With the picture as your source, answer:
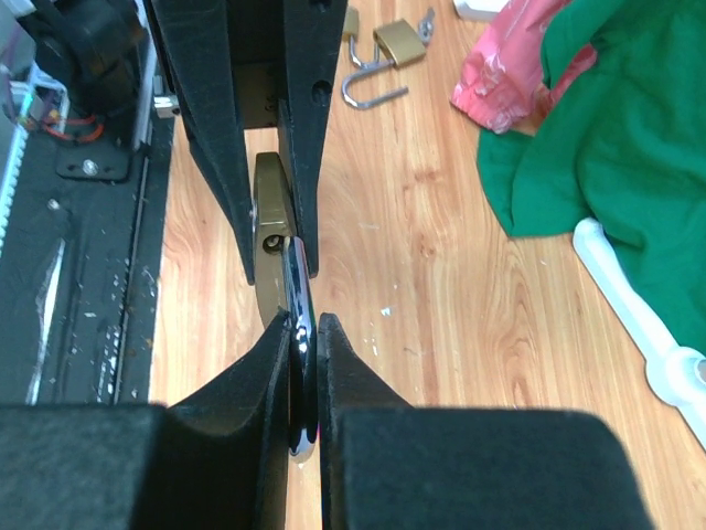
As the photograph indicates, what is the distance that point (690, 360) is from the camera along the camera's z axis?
19.53 inches

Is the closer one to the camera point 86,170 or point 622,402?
point 86,170

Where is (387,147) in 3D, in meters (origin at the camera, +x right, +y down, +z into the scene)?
(0.039, -0.135, 0.548)

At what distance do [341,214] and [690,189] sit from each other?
335 mm

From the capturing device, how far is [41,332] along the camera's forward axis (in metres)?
0.413

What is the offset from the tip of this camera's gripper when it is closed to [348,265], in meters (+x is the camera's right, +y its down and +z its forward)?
(0.008, -0.018, 0.344)

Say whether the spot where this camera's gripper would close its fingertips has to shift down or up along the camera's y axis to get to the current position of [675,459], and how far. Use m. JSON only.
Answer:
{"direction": "down", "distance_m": 0.178}

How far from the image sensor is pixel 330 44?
0.527ft

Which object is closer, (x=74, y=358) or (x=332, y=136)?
(x=74, y=358)

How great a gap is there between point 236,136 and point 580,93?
397 millimetres

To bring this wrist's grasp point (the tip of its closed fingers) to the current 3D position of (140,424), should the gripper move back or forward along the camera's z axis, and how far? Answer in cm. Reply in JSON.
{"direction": "back", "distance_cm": 11.6}

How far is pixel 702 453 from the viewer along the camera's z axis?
501mm

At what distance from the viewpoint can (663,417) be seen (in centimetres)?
50.5

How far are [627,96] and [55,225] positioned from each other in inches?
21.49

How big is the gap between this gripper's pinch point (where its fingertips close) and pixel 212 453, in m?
0.104

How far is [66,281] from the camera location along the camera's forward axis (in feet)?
1.418

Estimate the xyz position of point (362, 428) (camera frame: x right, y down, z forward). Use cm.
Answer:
(0.1, 1.1, 3.3)

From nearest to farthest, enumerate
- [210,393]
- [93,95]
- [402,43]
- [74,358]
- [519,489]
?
[519,489] → [210,393] → [74,358] → [93,95] → [402,43]

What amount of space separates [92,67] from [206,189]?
0.493 feet

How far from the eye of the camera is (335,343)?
0.369 ft

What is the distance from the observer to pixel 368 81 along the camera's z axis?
1.878ft

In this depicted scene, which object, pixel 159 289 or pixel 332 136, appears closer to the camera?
pixel 159 289

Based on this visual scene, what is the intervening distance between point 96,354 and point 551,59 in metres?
0.471

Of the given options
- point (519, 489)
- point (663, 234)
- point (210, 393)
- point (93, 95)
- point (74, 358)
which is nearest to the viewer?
point (519, 489)

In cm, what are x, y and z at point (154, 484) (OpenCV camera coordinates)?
(-1.4, 1.5, 3.2)

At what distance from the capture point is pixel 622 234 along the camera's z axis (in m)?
0.506

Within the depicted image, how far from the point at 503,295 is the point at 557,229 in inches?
4.15
